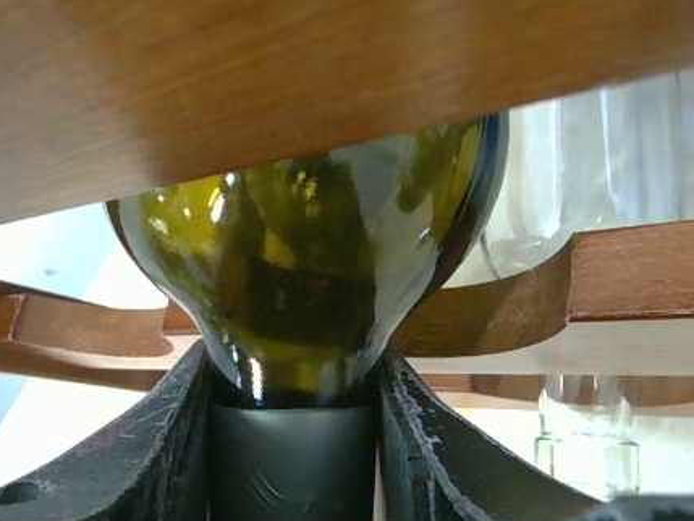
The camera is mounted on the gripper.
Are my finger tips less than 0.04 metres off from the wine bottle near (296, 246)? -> No
